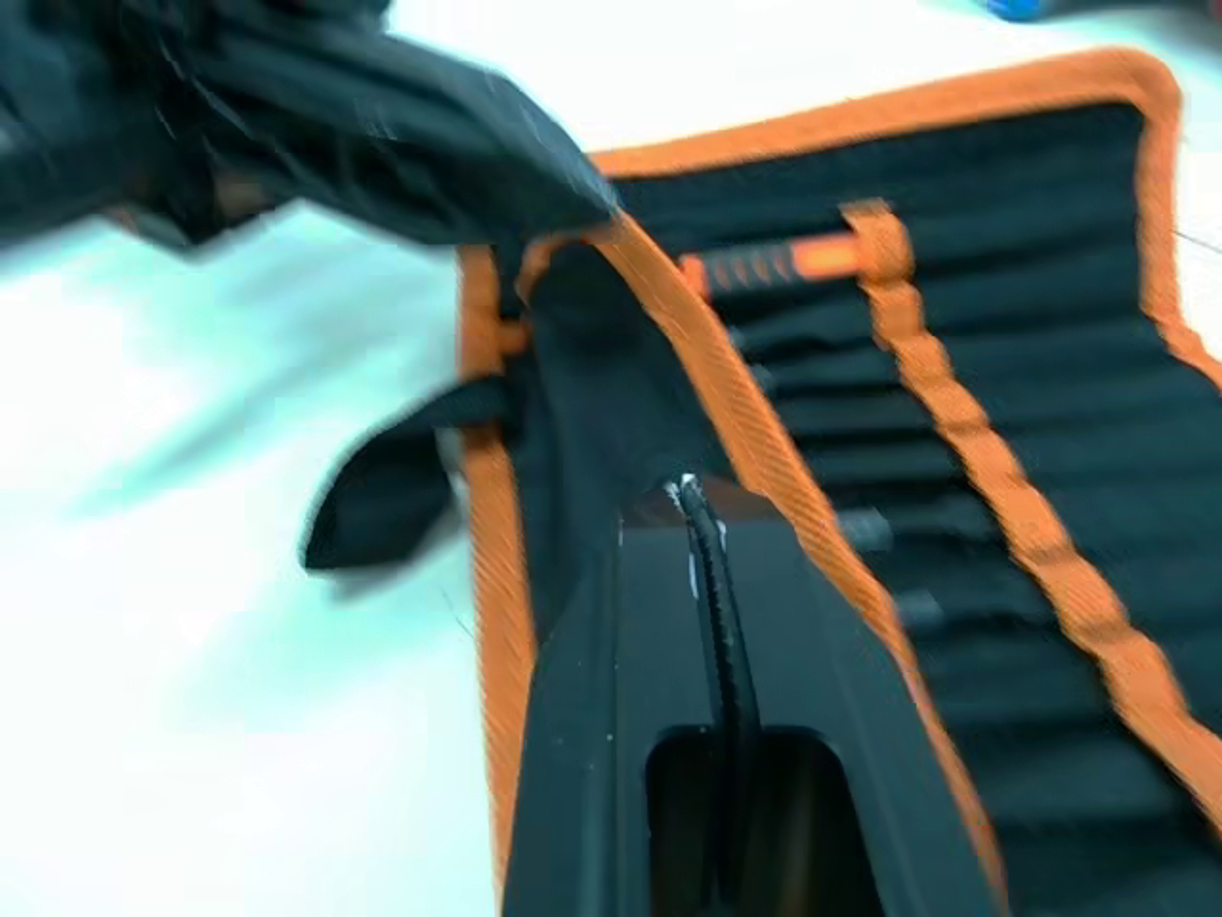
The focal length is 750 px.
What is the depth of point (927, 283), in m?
0.166
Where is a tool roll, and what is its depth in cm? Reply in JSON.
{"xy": [888, 314], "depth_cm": 16.2}
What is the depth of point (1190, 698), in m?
0.109
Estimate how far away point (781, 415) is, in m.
0.147
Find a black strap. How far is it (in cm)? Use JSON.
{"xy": [388, 495], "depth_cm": 13.8}
